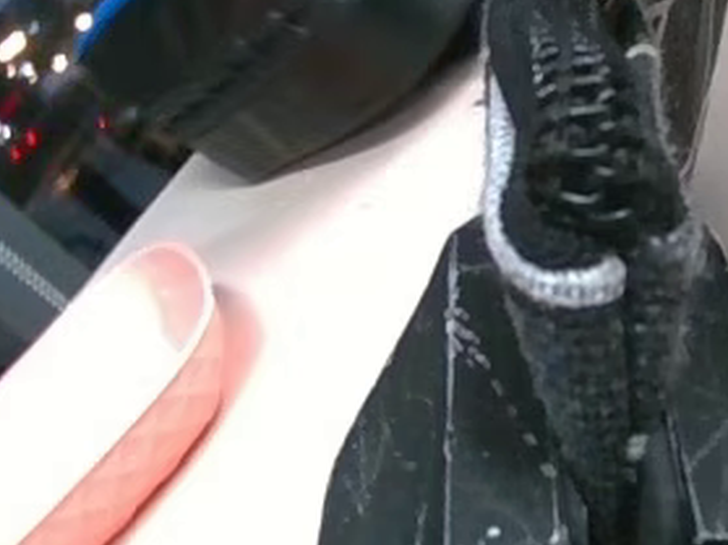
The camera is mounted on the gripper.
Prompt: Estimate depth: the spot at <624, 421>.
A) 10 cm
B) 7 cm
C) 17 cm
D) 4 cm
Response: B) 7 cm

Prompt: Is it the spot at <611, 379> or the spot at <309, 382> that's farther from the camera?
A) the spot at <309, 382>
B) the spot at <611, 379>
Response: A) the spot at <309, 382>

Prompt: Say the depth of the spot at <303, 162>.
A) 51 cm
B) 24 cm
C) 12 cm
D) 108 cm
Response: A) 51 cm

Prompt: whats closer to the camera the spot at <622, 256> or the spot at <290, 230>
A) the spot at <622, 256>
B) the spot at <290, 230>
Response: A) the spot at <622, 256>

